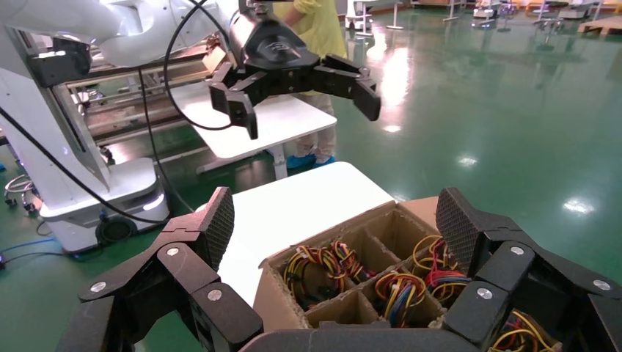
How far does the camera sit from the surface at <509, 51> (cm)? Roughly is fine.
about 431 cm
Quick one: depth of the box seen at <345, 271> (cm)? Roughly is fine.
about 44 cm
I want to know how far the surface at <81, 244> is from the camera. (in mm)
about 1515 mm
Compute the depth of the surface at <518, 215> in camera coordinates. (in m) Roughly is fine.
about 1.71 m
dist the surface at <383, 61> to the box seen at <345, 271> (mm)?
about 4262 mm
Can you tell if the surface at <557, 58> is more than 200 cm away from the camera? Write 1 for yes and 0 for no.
1
